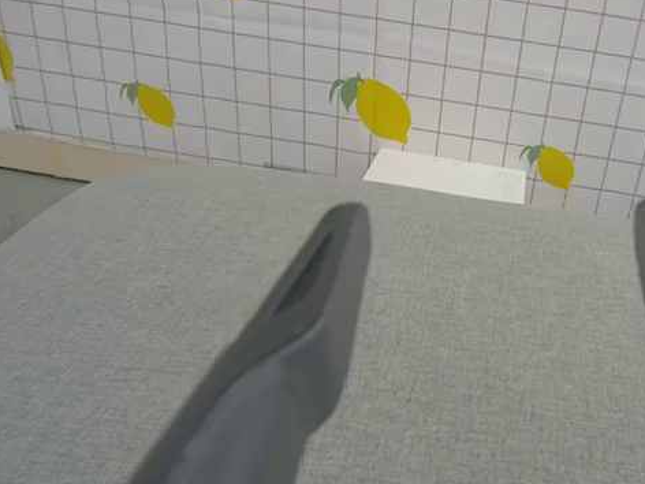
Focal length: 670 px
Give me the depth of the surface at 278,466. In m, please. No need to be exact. Close to 0.08 m.
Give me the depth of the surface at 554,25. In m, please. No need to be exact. Close to 0.81 m.
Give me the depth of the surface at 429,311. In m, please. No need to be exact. Close to 0.33 m.
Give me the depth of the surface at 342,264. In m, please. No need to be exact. Close to 0.10 m.
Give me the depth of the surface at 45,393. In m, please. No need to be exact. Close to 0.31 m.
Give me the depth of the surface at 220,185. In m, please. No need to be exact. Close to 0.47 m.
